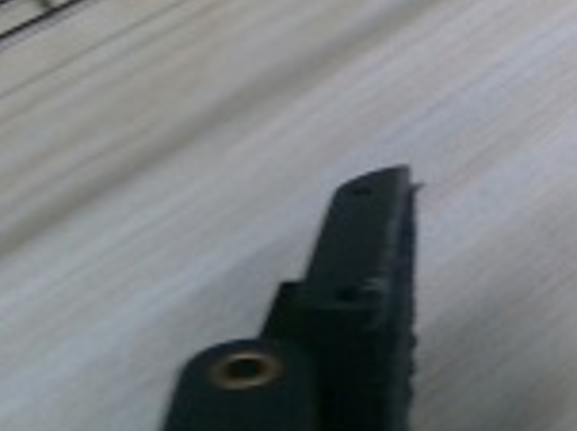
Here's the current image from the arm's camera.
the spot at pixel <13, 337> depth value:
135 mm
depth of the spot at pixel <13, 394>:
131 mm
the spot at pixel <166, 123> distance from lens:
147 mm
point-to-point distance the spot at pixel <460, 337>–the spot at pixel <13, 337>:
67 mm
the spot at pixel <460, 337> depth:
125 mm
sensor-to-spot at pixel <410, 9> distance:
151 mm
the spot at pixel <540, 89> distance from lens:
141 mm
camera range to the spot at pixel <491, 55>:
145 mm
